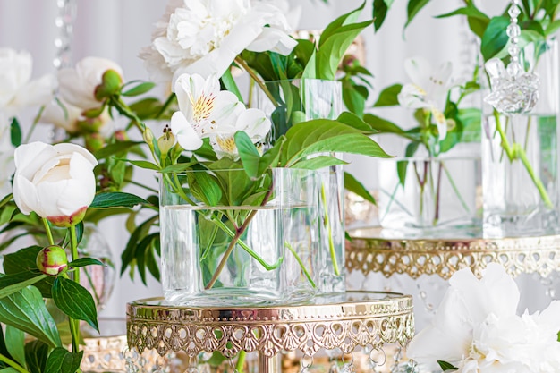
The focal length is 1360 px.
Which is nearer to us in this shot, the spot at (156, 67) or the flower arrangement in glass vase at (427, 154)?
The spot at (156, 67) is nearer.
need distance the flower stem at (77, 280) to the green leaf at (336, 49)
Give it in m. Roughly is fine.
I'd say 0.3m.
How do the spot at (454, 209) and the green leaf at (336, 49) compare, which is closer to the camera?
The green leaf at (336, 49) is nearer the lens.
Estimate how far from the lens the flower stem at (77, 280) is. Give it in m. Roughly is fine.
Approximately 1.2m.
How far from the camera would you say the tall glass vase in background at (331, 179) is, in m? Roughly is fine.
Maybe 1.2m.
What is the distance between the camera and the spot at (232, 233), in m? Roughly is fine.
It's about 1.1m away.
